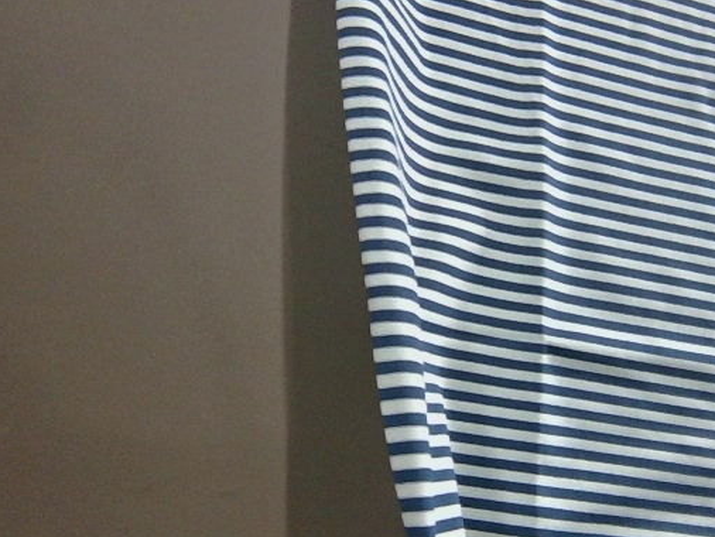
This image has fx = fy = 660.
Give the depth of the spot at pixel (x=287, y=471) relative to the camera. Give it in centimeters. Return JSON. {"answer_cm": 19.1}
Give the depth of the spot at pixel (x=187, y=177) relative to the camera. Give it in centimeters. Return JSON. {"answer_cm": 20.0}
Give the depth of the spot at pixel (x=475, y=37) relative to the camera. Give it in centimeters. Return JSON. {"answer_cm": 22.5}
